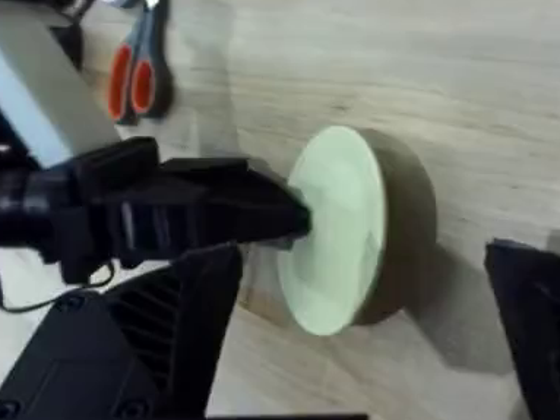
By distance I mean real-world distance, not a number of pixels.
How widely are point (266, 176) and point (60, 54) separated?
0.470 ft

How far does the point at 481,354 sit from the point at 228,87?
0.26 metres

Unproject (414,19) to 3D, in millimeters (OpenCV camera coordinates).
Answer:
(75, -106, 291)

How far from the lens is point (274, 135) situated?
36.4 cm

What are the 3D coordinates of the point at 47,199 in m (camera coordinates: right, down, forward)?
(-0.119, -0.005, 0.299)

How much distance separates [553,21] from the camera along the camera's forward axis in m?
0.24

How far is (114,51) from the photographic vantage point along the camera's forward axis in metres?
0.52

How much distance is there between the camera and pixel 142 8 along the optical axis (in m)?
0.49

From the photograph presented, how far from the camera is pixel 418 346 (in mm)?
276

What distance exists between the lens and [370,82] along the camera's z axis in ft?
1.01

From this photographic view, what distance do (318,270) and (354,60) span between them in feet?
0.42

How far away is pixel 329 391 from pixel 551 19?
235 mm

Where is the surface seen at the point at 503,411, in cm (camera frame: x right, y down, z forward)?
(10.6, 9.6, 24.0)

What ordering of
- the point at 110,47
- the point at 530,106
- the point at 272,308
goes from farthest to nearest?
1. the point at 110,47
2. the point at 272,308
3. the point at 530,106

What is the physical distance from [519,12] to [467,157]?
0.244ft

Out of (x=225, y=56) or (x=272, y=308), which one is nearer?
(x=272, y=308)

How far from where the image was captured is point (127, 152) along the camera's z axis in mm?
333

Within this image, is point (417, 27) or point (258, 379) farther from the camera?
point (258, 379)

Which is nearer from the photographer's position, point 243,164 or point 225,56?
point 243,164

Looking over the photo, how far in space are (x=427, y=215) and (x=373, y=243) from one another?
0.116ft

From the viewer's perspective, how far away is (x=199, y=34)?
0.43m

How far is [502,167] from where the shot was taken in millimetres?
249

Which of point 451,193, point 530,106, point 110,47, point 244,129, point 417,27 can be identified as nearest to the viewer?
point 530,106
